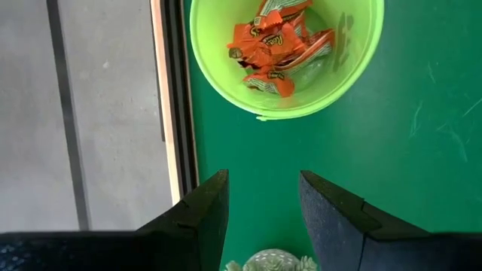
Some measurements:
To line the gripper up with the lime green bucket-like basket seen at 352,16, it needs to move 8.7 cm right.
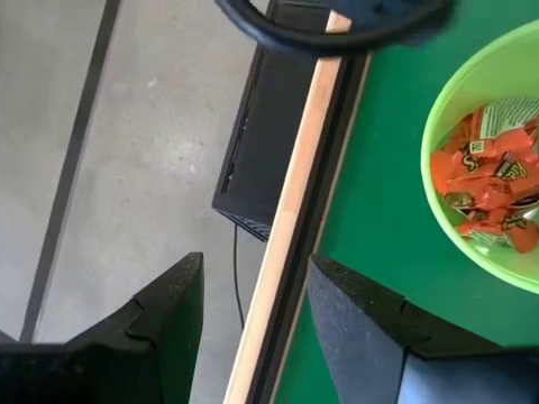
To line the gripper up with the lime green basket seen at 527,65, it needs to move 17.0 cm right.
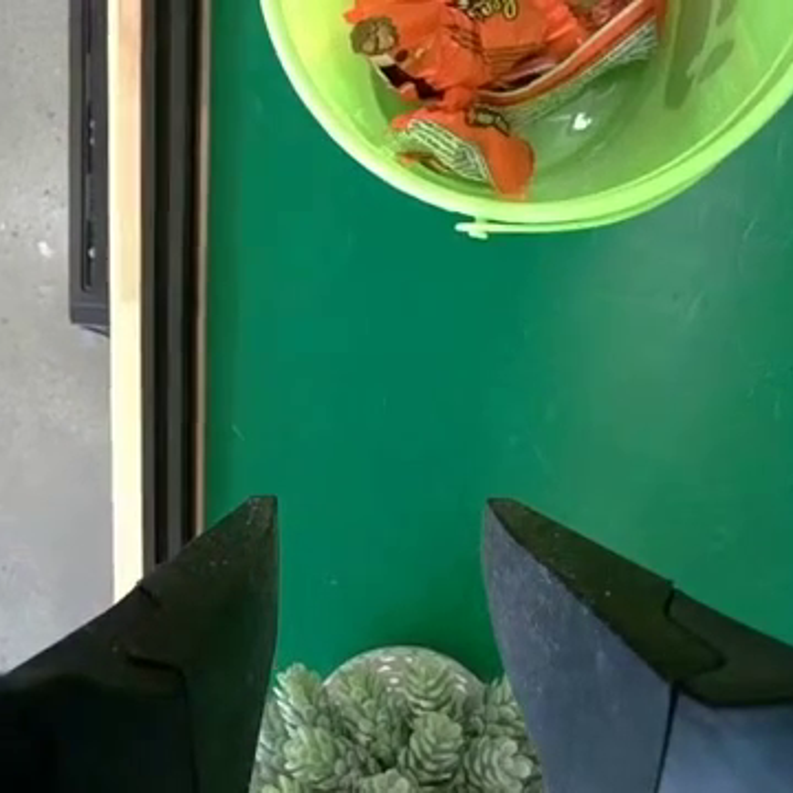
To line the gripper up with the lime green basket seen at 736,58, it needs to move 11.1 cm right.
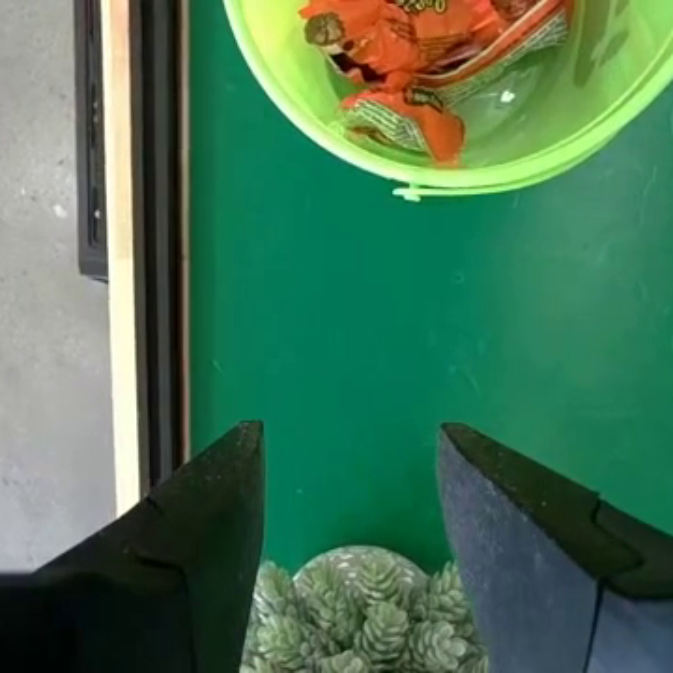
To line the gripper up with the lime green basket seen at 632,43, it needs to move 10.4 cm right.
